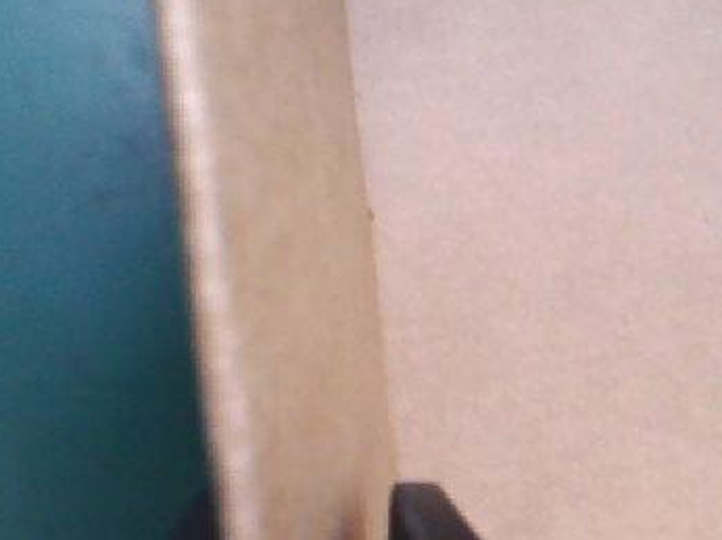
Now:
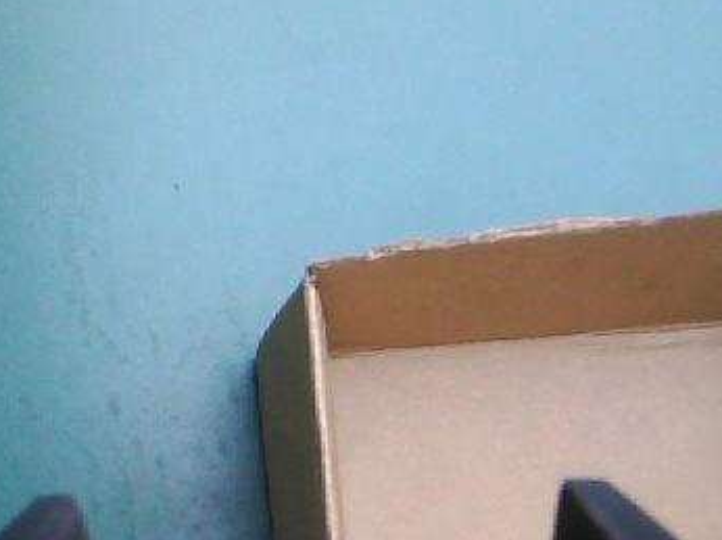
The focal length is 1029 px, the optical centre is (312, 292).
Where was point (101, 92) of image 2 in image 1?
out of view
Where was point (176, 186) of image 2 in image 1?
out of view
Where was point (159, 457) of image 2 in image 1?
[15, 66]
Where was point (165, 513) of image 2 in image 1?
[36, 168]
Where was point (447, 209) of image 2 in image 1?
out of view
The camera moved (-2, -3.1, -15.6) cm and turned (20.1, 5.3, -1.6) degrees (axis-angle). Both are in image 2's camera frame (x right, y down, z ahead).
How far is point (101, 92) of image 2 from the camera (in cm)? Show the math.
Same point in image 1: out of view, so can't triangulate
Depth ≈ 36.0 cm
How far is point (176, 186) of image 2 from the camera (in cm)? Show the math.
Same point in image 1: out of view, so can't triangulate
Depth ≈ 35.9 cm
